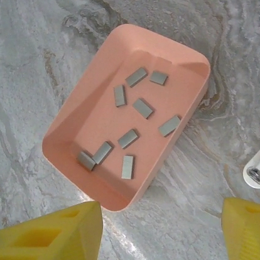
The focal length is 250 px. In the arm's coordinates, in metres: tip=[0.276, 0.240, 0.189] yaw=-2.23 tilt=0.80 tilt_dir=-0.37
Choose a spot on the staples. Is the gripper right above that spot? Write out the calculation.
Staples: pixel (142, 108)
Where the gripper would land: (209, 203)
Offset right in the picture ≈ -0.069 m
Offset up in the picture ≈ 0.109 m
Picture right, in the arm's axes = (cos(yaw), sin(yaw)) = (cos(-2.23), sin(-2.23)) = (-0.612, -0.790)
Picture up, in the arm's axes = (-sin(yaw), cos(yaw)) = (0.790, -0.612)
Move = offset right * picture right + offset up * picture up = -0.069 * (-0.612, -0.790) + 0.109 * (0.790, -0.612) = (0.128, -0.012) m
Goal = tip + move = (0.276, 0.240) + (0.128, -0.012) = (0.404, 0.228) m
Distance to move = sqrt(0.128^2 + (-0.012)^2) = 0.129 m
Lined up (within 0.02 m)? 0.129 >= 0.02, so no
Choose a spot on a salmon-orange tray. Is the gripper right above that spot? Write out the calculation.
Salmon-orange tray: pixel (83, 102)
Where the gripper would land: (209, 203)
Offset right in the picture ≈ -0.140 m
Offset up in the picture ≈ 0.119 m
Picture right, in the arm's axes = (cos(yaw), sin(yaw)) = (cos(-2.23), sin(-2.23)) = (-0.612, -0.790)
Picture up, in the arm's axes = (-sin(yaw), cos(yaw)) = (0.790, -0.612)
Move = offset right * picture right + offset up * picture up = -0.140 * (-0.612, -0.790) + 0.119 * (0.790, -0.612) = (0.180, 0.038) m
Goal = tip + move = (0.276, 0.240) + (0.180, 0.038) = (0.456, 0.278) m
Distance to move = sqrt(0.180^2 + 0.038^2) = 0.184 m
Lined up (within 0.02 m)? 0.184 >= 0.02, so no
